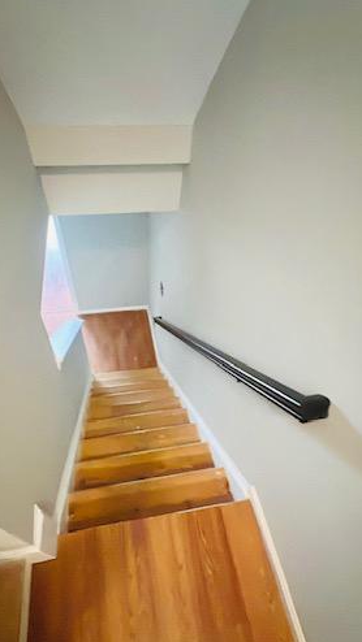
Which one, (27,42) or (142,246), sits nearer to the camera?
(27,42)

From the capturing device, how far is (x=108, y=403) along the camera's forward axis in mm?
2490

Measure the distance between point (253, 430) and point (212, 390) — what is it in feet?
1.68

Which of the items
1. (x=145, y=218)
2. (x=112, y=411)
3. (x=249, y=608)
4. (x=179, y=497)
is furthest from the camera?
(x=145, y=218)

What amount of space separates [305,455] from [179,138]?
6.07 feet

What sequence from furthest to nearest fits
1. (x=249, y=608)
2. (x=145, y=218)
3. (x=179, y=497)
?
1. (x=145, y=218)
2. (x=179, y=497)
3. (x=249, y=608)

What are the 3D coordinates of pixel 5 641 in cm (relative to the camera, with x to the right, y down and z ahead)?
(-54, 99, 68)

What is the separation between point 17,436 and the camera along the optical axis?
0.86 meters

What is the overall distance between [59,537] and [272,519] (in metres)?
0.91

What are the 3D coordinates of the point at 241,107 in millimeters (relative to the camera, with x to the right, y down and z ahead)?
(217, -785, 1058)

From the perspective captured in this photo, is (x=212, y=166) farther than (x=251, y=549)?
Yes

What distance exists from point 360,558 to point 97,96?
208 centimetres

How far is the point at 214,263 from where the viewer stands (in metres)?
1.47

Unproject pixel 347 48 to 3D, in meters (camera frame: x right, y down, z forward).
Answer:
(0.33, -0.54, 0.59)

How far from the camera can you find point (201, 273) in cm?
172

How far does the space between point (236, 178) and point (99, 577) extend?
66.6 inches

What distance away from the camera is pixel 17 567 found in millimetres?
823

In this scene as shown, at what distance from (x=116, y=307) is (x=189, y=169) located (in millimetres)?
2780

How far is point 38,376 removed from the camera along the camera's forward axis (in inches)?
46.5

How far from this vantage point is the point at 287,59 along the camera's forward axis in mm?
783

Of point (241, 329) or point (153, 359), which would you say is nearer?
point (241, 329)

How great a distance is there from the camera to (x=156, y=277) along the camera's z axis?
341 centimetres

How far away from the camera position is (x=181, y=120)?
65.0 inches
